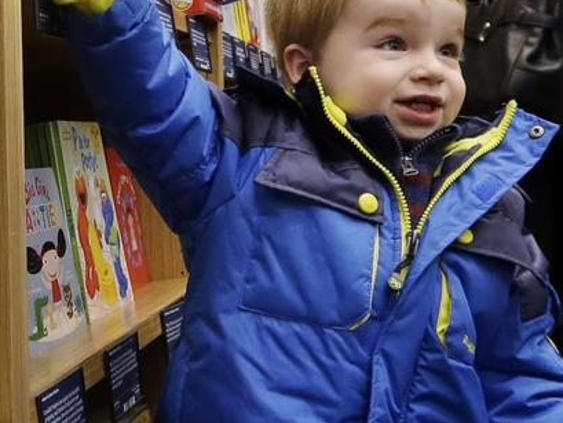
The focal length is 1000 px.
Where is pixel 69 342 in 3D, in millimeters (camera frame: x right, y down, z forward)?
(-267, 164, 1258)

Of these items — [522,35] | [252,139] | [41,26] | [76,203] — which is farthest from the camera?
[522,35]

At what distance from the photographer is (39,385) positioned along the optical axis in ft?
3.31

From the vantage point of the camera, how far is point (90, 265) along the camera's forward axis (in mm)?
1451

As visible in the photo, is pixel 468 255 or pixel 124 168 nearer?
pixel 468 255

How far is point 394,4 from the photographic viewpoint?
3.86 ft

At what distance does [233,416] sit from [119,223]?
61 centimetres

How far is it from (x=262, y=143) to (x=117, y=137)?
0.56 feet

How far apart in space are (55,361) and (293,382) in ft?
0.91

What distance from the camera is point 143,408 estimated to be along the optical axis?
1.68 meters

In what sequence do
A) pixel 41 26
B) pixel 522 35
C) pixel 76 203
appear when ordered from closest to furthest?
pixel 41 26 < pixel 76 203 < pixel 522 35

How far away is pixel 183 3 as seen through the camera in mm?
1491

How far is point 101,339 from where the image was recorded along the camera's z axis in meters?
1.26

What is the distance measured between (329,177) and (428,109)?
170mm

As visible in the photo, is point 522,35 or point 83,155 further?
point 522,35

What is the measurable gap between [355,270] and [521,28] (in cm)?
169

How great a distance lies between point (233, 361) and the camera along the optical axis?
1068 millimetres

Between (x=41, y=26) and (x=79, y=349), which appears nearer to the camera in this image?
(x=41, y=26)

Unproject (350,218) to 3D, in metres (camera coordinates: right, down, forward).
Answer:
(0.08, 0.01, 1.11)

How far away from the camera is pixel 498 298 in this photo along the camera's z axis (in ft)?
3.84

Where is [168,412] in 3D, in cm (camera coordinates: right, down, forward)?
(-13, 22, 112)

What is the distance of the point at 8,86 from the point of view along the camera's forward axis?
89 cm

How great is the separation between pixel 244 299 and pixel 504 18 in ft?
5.74
